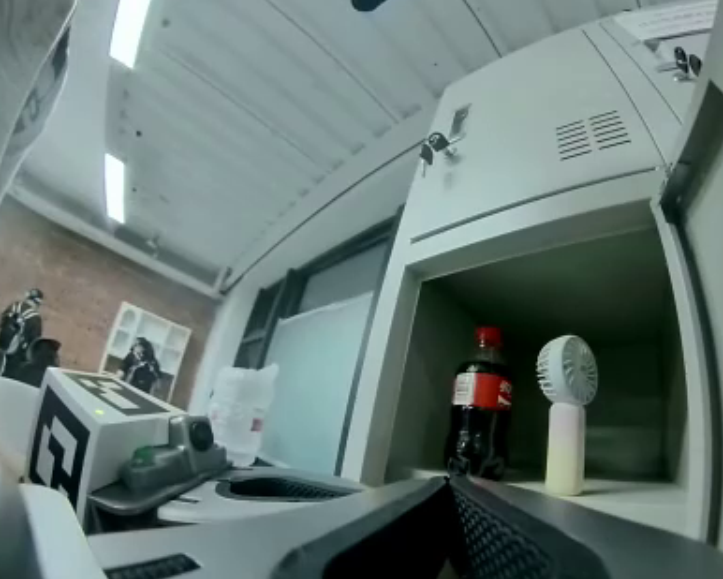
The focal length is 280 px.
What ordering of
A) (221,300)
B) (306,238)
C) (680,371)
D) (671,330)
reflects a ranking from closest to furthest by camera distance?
(680,371)
(671,330)
(306,238)
(221,300)

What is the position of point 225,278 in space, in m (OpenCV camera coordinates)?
(-2.081, -0.200, 4.446)

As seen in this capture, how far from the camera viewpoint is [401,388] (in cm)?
27.2

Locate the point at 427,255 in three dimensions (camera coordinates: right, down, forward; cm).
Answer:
(6.8, -3.7, 29.6)

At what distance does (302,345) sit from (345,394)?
87.1cm

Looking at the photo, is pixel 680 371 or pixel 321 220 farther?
pixel 321 220

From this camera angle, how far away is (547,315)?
36.3 centimetres

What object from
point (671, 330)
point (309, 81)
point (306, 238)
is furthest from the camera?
point (306, 238)

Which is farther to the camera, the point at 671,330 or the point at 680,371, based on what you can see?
the point at 671,330

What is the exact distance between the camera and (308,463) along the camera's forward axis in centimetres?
164.7

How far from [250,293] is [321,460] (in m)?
2.993

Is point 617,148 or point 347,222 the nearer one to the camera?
point 617,148

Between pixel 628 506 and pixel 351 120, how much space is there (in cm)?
224.9

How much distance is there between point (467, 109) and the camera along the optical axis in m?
0.404

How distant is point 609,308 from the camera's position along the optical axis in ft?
0.970

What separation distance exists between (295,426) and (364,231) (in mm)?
1633

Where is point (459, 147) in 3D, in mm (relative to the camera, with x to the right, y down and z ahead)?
(122, -198, 355)

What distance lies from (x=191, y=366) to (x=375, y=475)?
444.5 cm

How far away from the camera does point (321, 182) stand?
250.2 centimetres

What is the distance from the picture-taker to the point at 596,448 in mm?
337

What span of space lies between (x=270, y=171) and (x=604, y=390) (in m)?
2.762

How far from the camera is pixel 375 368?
0.274 metres

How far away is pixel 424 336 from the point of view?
308 millimetres
